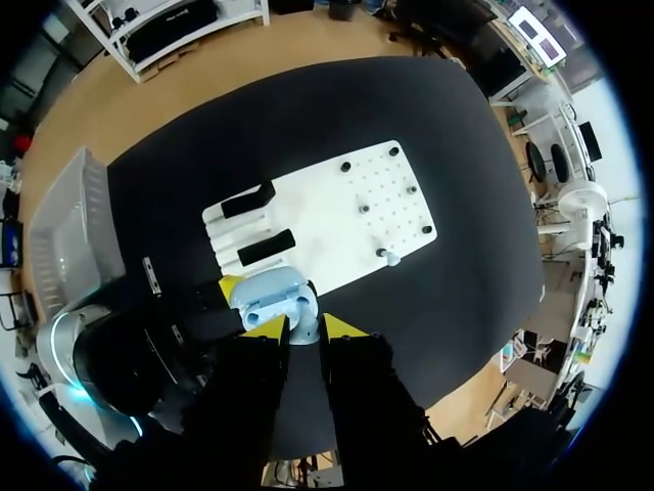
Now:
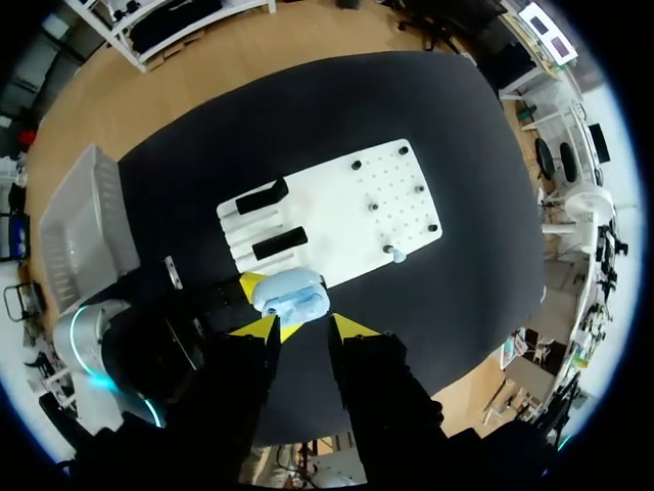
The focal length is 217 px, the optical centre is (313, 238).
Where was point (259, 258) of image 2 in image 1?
[245, 264]
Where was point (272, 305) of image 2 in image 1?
[254, 309]
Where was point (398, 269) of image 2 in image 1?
[392, 273]
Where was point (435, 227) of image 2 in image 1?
[430, 229]
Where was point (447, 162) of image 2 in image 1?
[438, 163]
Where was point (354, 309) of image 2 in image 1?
[347, 317]
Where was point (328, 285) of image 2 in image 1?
[319, 291]
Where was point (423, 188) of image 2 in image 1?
[415, 189]
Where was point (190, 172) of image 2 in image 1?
[177, 176]
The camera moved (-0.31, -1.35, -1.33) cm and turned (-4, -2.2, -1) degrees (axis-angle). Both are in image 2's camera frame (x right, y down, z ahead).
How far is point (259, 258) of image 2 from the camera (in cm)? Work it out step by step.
Match in image 1: (245, 264)
Lens distortion: small
Without the rotation = (245, 264) rotated by (4, 2.2, 1) degrees = (254, 247)
Disparity in y = 247 - 258 = -11 px
Pixels from centre = 247 - 238 = 9 px
Depth = (focal length × move down - pixels from centre × move ahead) / disparity = (217 × (-1.35) - 9 × (-1.33)) / (-11) = (-292.95 - (-11.97)) / (-11) = -280.98 / (-11) = 25.5 cm
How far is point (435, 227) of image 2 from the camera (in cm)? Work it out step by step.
Match in image 1: (430, 229)
Lens distortion: too large to triangulate
Depth by eye ≈ 28.4 cm
